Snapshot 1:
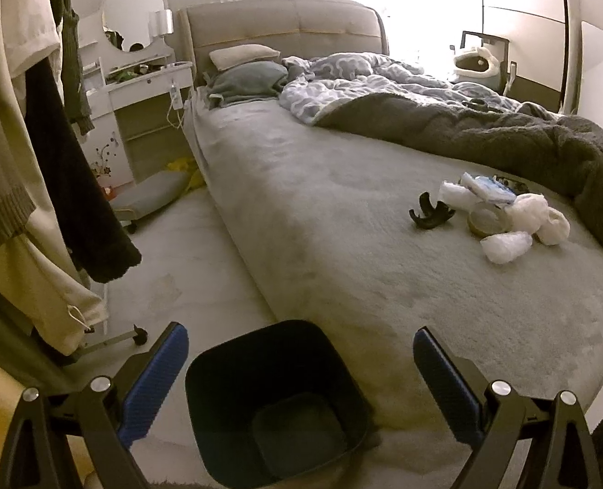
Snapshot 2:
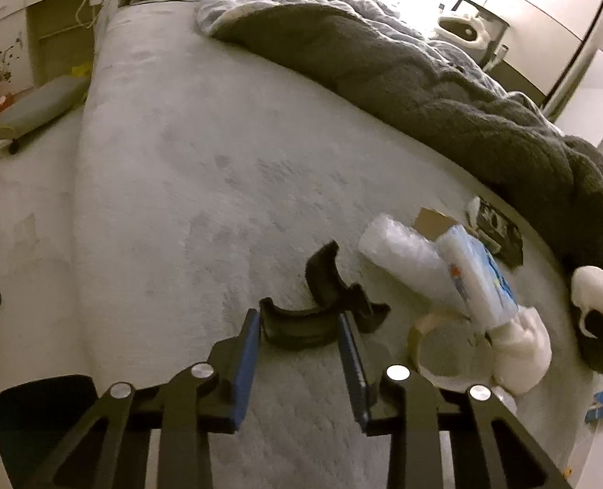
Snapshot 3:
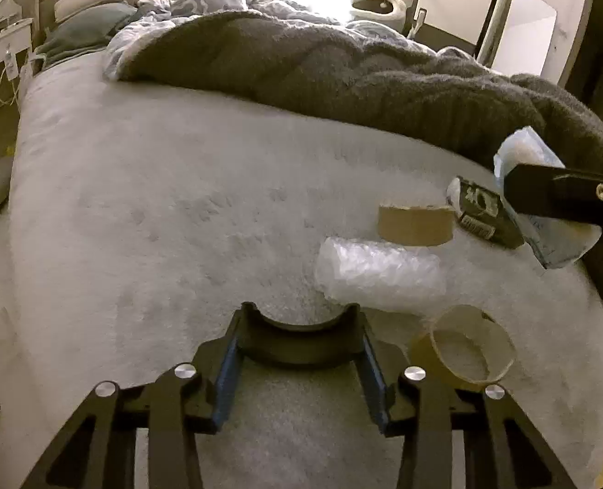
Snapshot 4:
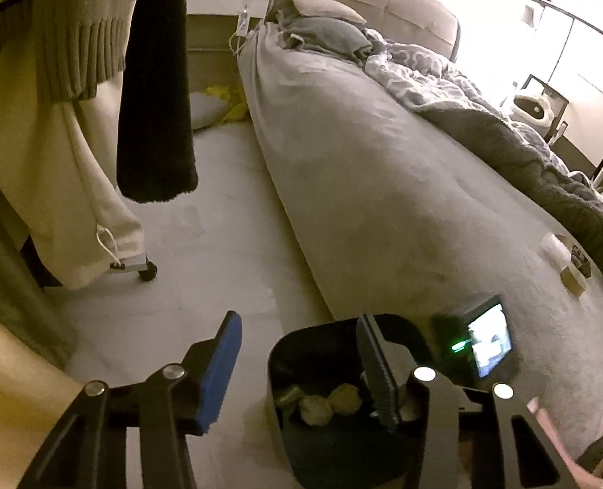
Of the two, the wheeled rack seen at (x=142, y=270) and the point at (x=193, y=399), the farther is the wheeled rack seen at (x=142, y=270).
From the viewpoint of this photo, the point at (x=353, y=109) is 55 cm away.
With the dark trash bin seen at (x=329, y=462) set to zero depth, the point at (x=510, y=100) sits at 107 cm.
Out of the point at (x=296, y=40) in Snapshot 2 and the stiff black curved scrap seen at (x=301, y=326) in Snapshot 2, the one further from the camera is the point at (x=296, y=40) in Snapshot 2.
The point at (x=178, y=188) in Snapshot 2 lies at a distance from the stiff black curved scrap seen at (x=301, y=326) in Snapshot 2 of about 12 cm.
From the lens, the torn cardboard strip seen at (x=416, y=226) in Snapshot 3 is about 14 cm away.
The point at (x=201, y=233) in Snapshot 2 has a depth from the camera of 16 cm.
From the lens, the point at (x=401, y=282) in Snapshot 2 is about 17 cm away.
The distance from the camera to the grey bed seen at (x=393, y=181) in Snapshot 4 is 42 cm.
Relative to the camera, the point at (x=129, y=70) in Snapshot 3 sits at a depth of 28 cm.
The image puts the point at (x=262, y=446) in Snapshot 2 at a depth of 10 cm.
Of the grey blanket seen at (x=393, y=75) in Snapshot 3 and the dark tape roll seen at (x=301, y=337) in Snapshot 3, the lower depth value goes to the dark tape roll.
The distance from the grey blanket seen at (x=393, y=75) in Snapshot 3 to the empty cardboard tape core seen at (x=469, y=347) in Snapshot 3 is 27 cm.
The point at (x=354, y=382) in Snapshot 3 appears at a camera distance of 11 cm.
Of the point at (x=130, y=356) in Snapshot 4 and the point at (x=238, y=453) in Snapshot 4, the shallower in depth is the point at (x=238, y=453) in Snapshot 4.
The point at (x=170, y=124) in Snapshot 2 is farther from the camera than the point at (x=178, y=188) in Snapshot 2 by 4 cm.
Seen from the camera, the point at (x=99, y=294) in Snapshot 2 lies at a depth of 13 cm.
